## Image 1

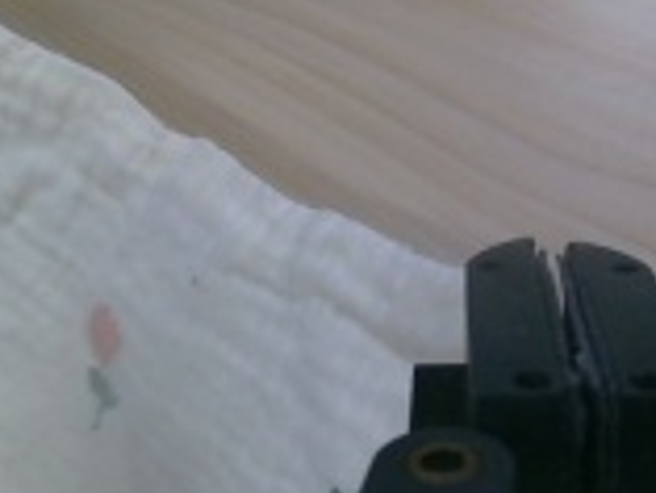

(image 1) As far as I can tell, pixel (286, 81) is 28 centimetres from the camera.
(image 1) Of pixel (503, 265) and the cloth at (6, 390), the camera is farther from the cloth at (6, 390).
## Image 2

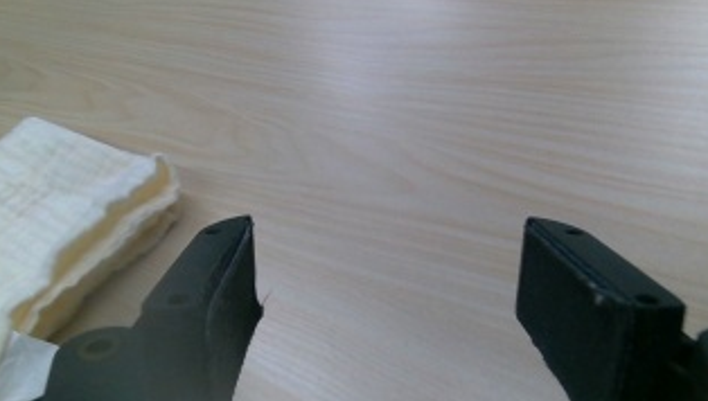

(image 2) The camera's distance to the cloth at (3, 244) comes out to 22 centimetres.
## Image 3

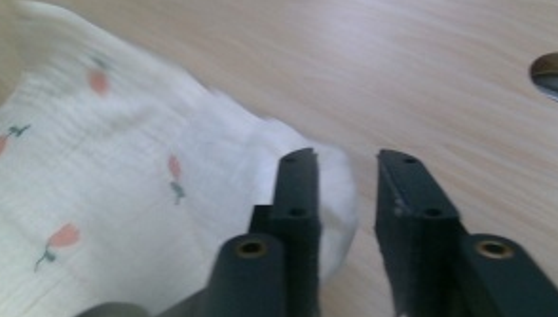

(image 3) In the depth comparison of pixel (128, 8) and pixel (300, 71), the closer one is pixel (300, 71).
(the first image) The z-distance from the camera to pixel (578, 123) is 23 centimetres.
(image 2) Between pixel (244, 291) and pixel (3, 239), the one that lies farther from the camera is pixel (3, 239).
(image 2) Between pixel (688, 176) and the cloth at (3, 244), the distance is 30 centimetres.
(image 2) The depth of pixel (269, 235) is 22 centimetres.
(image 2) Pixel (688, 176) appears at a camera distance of 20 centimetres.
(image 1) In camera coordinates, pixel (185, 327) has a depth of 21 centimetres.
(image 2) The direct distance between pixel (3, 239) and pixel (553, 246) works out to 24 centimetres.
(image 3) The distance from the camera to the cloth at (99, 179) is 24 centimetres.
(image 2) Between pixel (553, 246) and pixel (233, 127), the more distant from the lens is pixel (233, 127).
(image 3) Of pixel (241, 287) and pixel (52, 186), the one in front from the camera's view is pixel (241, 287).
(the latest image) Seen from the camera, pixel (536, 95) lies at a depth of 23 centimetres.
